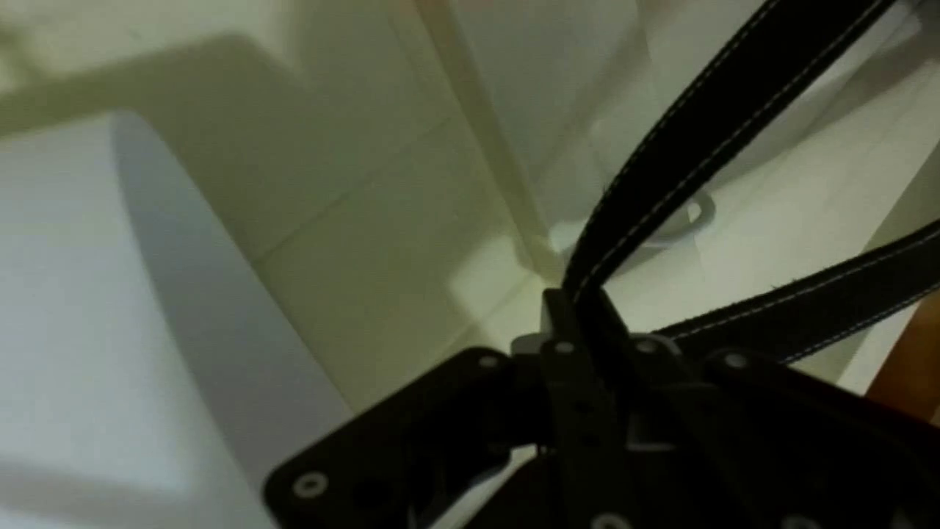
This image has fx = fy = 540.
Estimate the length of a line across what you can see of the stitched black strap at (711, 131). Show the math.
Physical size ≈ 2.1 cm
Endpoints: (679, 98), (734, 154)
Size in pixels = √((734 - 679)² + (154 - 98)²) = 78 px
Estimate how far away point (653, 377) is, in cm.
11.4
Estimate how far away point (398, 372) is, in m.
0.230
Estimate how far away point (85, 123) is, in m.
0.146
